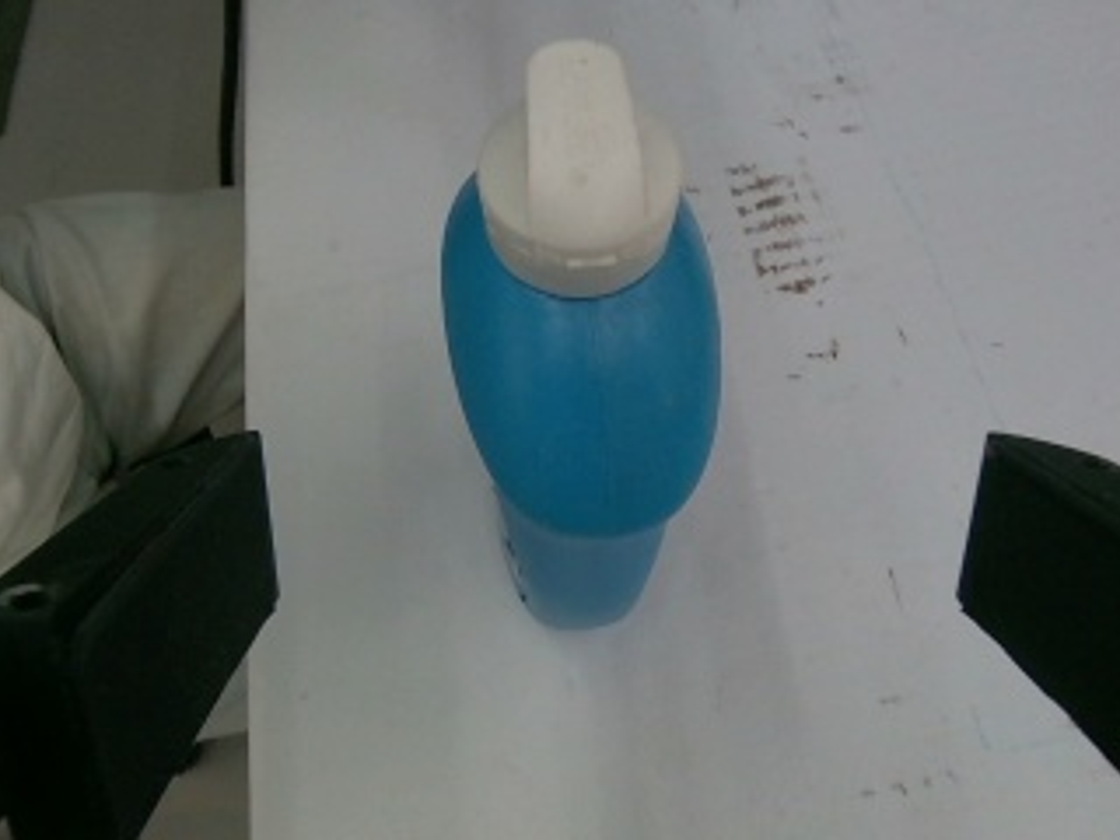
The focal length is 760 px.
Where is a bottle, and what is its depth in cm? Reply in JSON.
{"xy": [579, 292], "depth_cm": 12.4}
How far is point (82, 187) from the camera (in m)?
1.176
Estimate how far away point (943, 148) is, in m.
0.357
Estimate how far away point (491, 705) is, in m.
0.267
